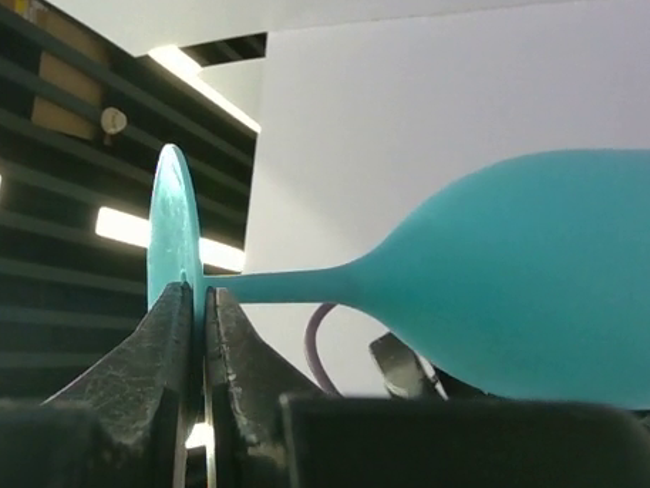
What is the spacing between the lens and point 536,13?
856 millimetres

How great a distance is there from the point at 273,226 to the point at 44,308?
1.436 metres

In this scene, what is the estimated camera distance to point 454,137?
0.874 metres

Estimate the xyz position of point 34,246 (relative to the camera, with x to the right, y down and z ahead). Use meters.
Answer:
(-0.983, 0.012, 1.965)

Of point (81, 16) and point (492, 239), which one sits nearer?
point (492, 239)

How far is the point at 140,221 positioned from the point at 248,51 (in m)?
1.485

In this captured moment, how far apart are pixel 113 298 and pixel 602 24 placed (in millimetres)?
2005

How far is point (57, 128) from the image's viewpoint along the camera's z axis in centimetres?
202.0

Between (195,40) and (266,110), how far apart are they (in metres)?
0.184

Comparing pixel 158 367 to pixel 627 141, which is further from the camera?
pixel 627 141

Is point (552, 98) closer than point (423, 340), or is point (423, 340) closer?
point (423, 340)

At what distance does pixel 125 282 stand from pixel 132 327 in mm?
212

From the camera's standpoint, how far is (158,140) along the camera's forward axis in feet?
8.363

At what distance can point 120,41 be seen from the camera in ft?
3.383

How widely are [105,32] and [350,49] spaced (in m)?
0.420

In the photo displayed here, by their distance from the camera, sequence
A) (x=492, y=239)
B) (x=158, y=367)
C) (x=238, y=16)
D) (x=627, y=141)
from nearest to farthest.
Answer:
(x=158, y=367) → (x=492, y=239) → (x=627, y=141) → (x=238, y=16)

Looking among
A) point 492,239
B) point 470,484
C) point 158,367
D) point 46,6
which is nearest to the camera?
point 470,484

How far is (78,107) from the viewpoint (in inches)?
82.85

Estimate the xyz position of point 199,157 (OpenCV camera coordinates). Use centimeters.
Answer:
(-59.2, -40.9, 285.0)

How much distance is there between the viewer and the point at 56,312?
2.094 metres

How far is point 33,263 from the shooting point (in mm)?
1967

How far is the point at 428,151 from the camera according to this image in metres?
0.883

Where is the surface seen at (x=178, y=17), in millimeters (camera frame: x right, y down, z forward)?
(-228, -355, 930)
